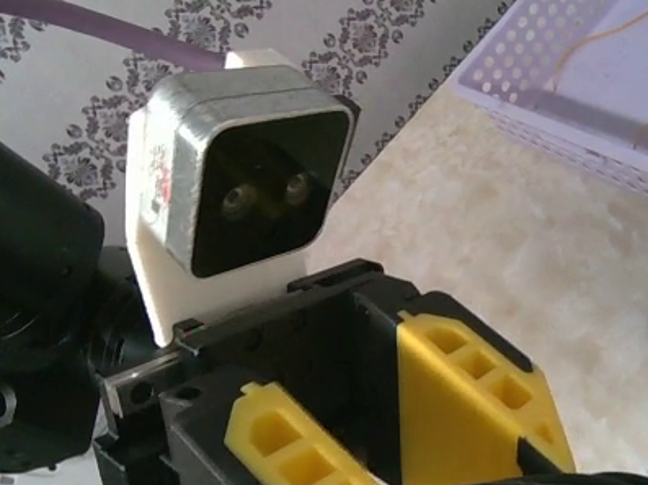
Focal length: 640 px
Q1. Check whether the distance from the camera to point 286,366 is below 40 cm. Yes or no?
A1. yes

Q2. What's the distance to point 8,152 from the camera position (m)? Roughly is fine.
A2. 0.21 m

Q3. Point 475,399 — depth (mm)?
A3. 157 mm

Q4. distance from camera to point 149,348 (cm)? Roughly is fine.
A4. 20 cm

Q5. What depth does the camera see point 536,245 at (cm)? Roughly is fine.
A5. 50 cm

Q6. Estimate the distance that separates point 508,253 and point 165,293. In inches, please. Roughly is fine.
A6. 15 in

